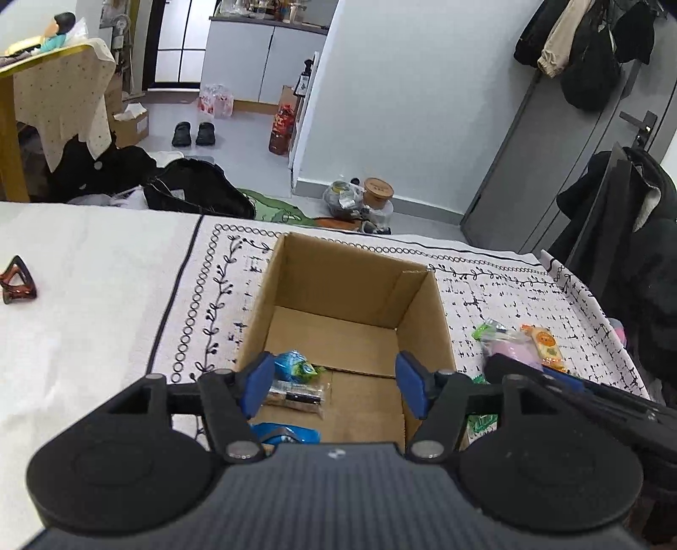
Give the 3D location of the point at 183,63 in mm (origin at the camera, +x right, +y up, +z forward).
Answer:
(-1387, 1992, 2098)

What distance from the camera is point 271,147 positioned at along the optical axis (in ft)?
5.351

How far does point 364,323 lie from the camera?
14.01 inches

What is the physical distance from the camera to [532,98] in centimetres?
107.7

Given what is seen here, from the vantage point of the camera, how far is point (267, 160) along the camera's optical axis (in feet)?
5.194

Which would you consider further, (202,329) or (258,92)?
(258,92)

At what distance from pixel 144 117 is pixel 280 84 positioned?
108.1cm

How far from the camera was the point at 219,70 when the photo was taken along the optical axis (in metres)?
1.862

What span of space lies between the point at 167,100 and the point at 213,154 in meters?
1.252

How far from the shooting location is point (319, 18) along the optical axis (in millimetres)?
1814

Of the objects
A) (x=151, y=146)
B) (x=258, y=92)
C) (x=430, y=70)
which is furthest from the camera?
(x=258, y=92)

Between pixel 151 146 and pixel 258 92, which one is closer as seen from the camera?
pixel 151 146

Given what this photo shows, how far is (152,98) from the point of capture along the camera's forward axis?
2.079 m

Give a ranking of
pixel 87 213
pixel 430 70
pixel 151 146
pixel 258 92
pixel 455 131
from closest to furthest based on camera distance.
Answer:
pixel 87 213 < pixel 430 70 < pixel 455 131 < pixel 151 146 < pixel 258 92

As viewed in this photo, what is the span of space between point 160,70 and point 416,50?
8.154 ft

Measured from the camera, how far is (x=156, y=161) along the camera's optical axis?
1304 mm

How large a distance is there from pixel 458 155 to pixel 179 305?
143.0 cm

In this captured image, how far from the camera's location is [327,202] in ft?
4.300

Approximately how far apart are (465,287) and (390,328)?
6.75 inches

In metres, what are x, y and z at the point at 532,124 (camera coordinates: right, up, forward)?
(0.901, 0.723, 1.104)

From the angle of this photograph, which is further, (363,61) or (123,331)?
(363,61)

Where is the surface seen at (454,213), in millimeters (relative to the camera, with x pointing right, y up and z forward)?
(637, 366, 1578)

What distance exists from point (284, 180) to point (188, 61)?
76.77 inches
